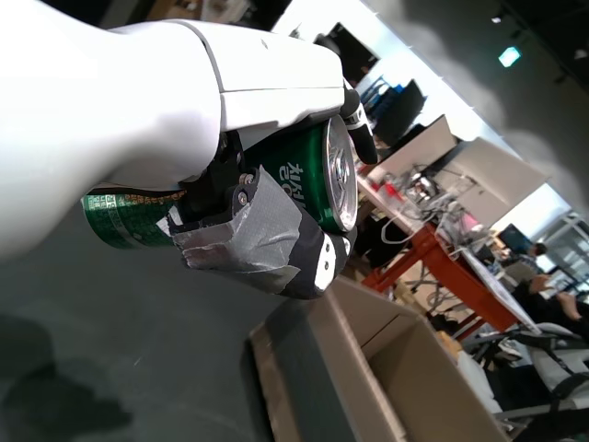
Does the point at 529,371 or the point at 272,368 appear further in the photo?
the point at 529,371

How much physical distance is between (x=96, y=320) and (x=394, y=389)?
12.49 inches

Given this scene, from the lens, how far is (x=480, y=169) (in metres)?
1.670

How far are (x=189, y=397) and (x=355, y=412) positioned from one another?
0.371 feet

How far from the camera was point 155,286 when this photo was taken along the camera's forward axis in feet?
0.985

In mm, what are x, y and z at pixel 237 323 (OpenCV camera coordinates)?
(-60, 95, 338)

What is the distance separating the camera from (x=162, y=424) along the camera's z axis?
0.732 ft

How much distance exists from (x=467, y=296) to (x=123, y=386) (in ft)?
4.019

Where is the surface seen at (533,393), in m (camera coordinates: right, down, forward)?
(1.024, 0.765, 1.606)

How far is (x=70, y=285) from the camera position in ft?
0.808

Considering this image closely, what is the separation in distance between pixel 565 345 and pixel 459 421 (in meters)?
1.728

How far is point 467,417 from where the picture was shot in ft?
1.147

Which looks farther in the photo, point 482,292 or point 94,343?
point 482,292

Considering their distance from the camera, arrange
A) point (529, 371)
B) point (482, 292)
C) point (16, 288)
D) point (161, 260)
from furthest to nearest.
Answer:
point (529, 371) > point (482, 292) > point (161, 260) > point (16, 288)

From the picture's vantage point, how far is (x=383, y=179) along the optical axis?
164.1 cm

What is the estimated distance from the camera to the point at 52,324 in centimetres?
21.9

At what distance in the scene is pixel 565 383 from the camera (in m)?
1.468

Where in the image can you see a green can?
(304,180)
